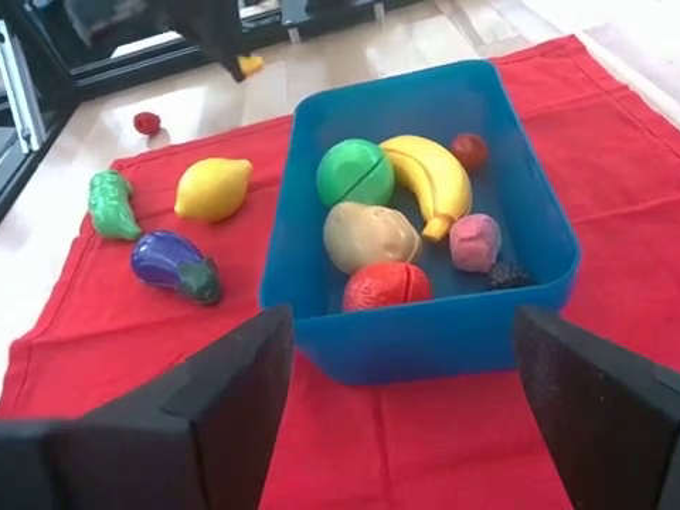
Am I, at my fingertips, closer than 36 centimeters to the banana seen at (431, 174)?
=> yes
